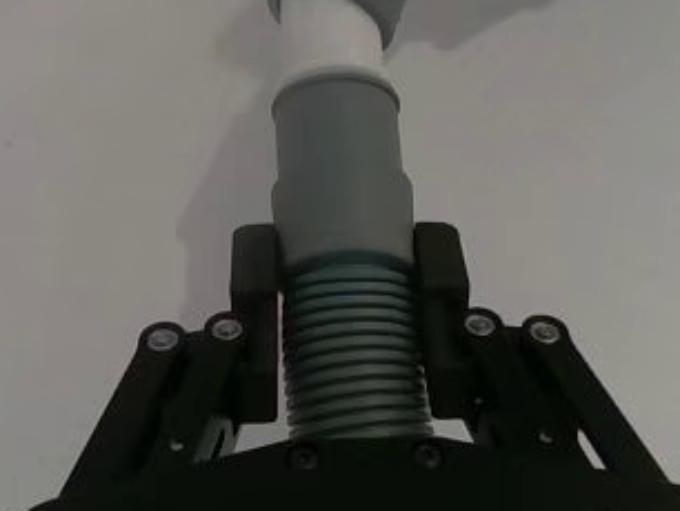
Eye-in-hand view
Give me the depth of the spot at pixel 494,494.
Roughly 12.1 cm
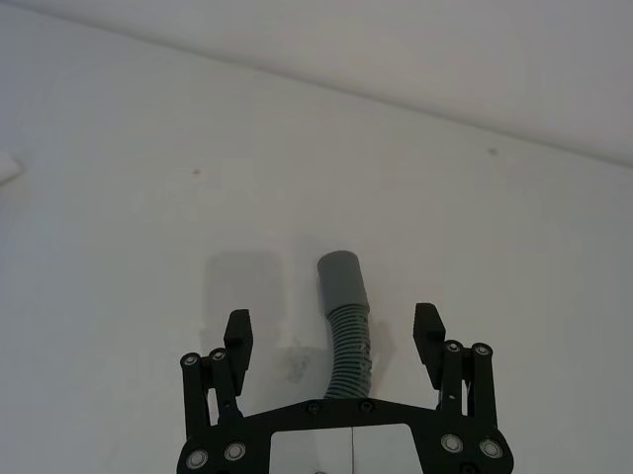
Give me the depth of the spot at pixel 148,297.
Roughly 25.8 cm
